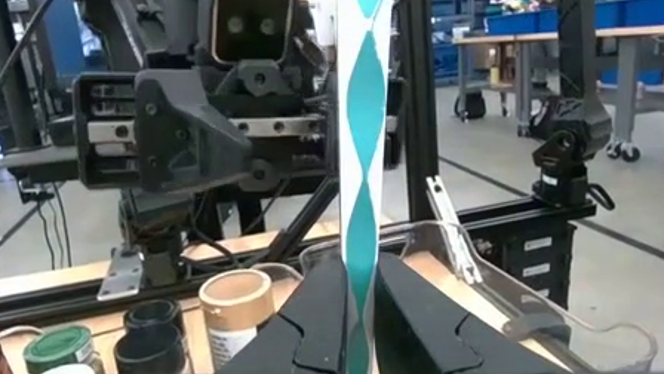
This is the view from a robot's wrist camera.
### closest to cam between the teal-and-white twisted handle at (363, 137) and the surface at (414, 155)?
The teal-and-white twisted handle at (363, 137).

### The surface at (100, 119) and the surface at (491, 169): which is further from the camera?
The surface at (491, 169).

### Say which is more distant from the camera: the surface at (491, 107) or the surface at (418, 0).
The surface at (491, 107).

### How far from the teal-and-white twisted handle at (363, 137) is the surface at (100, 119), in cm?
Approximately 18.7cm.

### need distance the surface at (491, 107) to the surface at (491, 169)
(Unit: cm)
Approximately 220.8cm.

